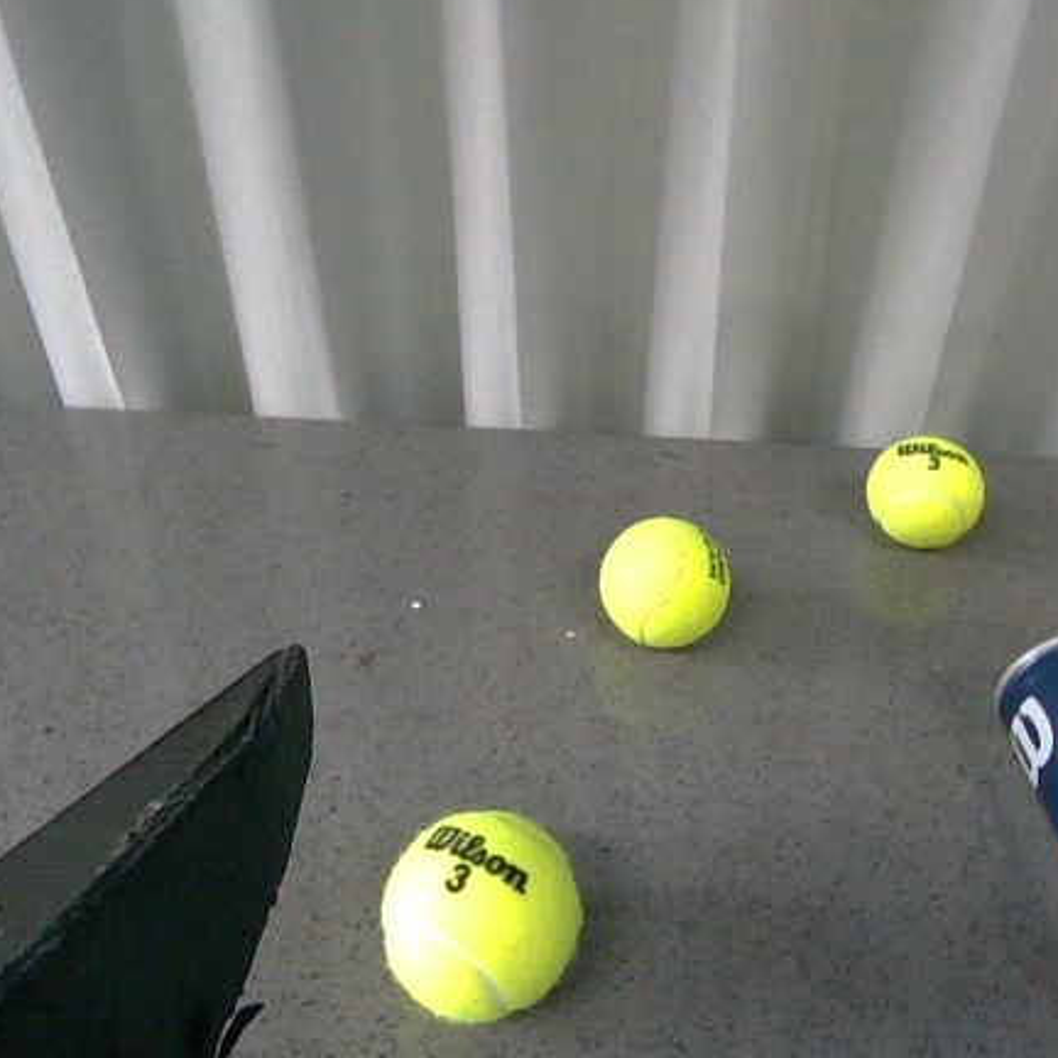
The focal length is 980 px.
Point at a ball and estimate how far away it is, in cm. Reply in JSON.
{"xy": [481, 904], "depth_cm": 31.3}
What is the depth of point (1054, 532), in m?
0.634
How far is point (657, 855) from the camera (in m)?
0.402
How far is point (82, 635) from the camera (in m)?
0.499
